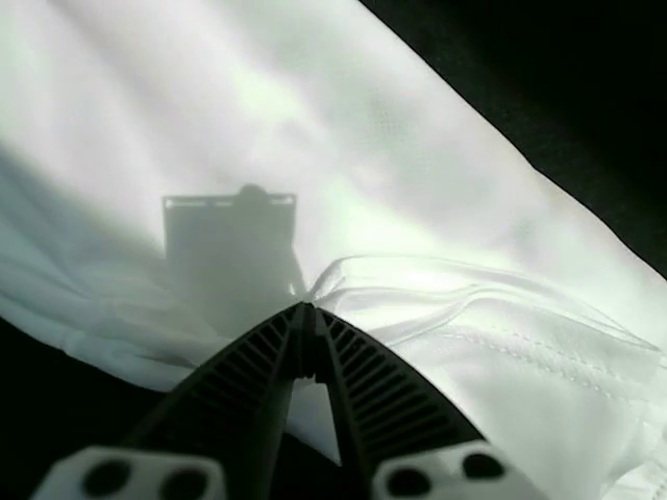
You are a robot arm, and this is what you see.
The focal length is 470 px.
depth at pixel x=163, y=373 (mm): 145
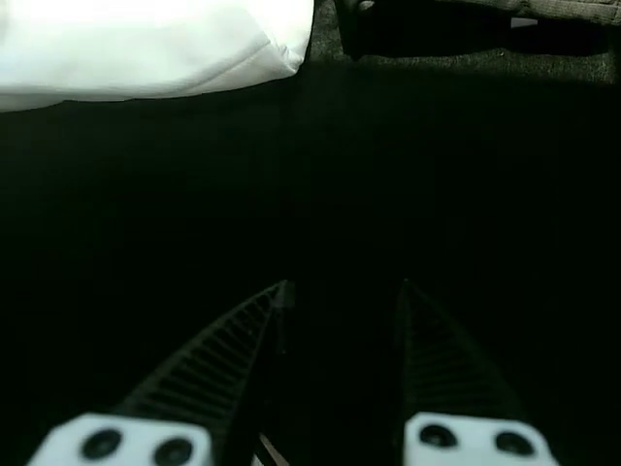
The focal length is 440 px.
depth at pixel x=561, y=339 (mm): 252
